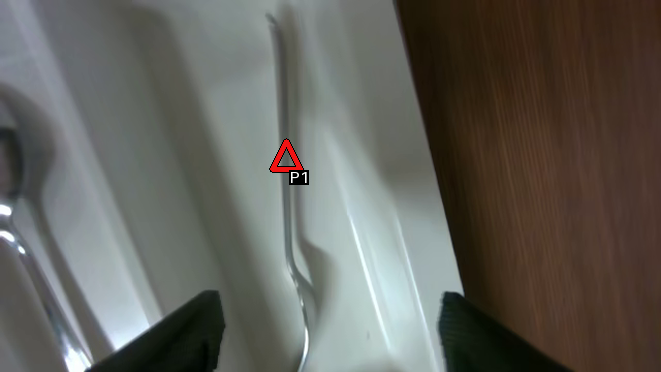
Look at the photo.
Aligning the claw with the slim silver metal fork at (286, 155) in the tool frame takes 2.1 centimetres to the left and 1.5 centimetres up.
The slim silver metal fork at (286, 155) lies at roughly 16.7 centimetres from the camera.
